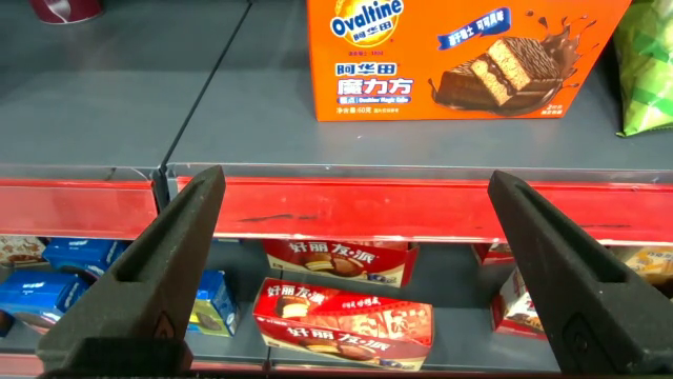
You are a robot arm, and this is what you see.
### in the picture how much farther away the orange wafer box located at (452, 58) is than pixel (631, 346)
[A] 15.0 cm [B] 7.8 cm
[A]

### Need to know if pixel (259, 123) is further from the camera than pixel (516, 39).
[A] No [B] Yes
[B]

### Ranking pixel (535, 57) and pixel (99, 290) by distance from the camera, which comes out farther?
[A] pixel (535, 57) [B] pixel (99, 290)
[A]

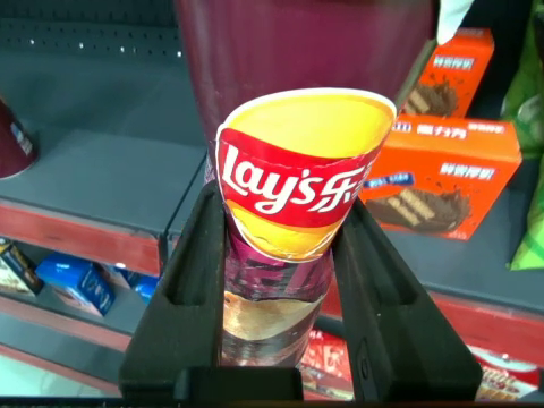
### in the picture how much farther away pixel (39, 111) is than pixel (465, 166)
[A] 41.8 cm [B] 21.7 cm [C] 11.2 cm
[B]

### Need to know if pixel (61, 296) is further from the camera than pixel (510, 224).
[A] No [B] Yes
[B]

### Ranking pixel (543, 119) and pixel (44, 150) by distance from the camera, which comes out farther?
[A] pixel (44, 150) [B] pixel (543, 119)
[A]

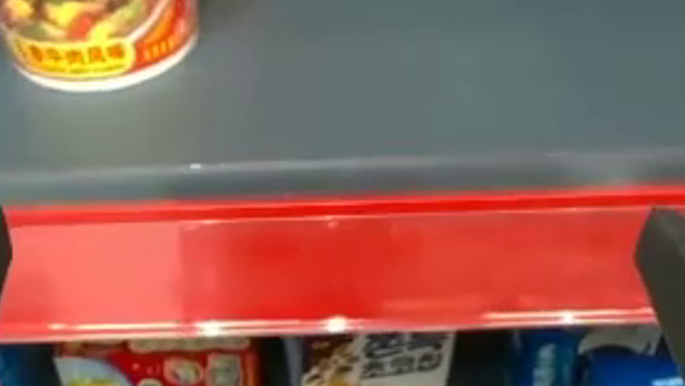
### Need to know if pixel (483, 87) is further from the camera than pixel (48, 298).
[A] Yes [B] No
[A]

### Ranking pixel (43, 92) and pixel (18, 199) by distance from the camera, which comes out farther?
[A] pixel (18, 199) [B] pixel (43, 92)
[B]

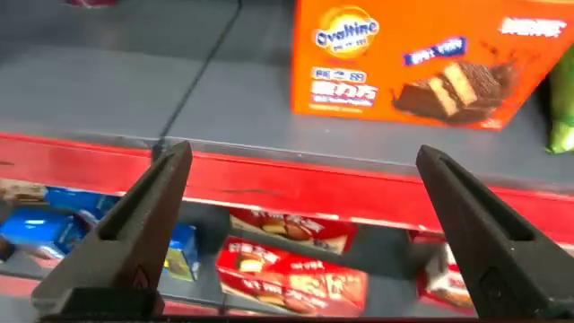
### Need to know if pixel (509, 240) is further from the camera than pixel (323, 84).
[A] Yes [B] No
[B]

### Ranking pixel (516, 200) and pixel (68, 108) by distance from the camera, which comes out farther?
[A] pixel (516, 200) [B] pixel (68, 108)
[B]

